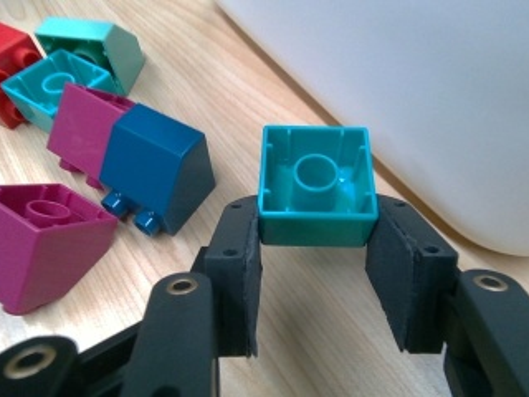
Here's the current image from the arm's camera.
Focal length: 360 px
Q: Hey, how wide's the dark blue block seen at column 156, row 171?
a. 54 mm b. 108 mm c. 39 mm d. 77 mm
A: c
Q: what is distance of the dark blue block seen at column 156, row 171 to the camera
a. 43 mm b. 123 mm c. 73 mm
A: b
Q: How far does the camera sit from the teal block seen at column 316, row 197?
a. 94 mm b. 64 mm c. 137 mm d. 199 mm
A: a
